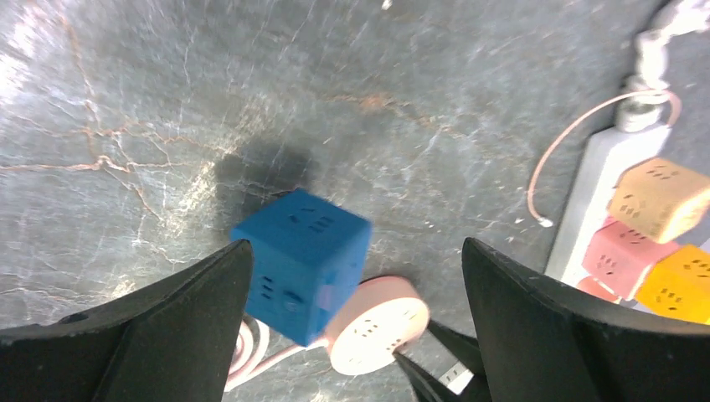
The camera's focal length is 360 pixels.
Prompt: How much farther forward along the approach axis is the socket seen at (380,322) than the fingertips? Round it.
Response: 4 cm

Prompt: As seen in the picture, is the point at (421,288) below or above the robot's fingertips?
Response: below

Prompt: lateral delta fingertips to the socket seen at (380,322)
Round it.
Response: right: 2 cm

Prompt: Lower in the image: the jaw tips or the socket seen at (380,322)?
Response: the socket seen at (380,322)

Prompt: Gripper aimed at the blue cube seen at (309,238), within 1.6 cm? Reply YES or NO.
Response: NO

